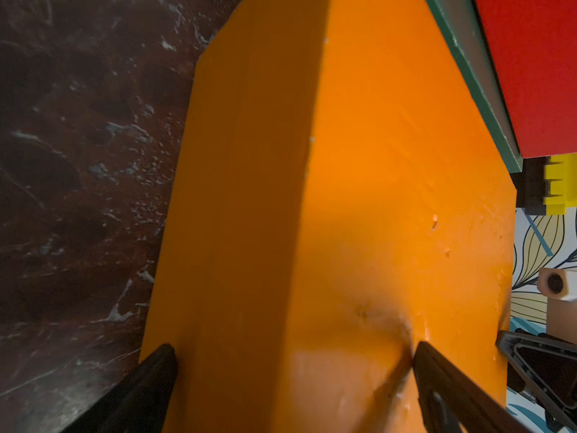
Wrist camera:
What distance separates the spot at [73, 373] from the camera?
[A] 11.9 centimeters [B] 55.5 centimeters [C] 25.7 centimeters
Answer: [A]
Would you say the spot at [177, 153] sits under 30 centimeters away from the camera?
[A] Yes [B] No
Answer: [A]
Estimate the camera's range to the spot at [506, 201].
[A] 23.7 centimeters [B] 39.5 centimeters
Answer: [A]
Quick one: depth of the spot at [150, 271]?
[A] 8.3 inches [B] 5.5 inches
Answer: [B]
